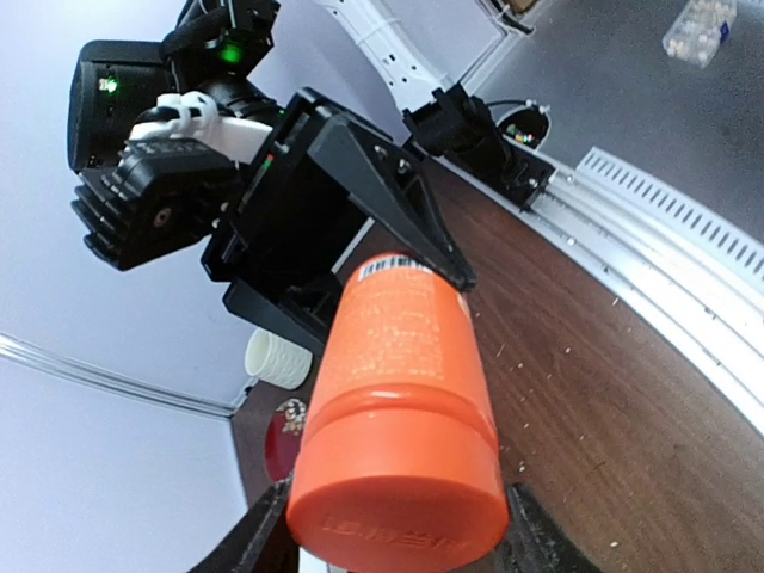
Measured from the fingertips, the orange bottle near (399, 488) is 0.03m away.
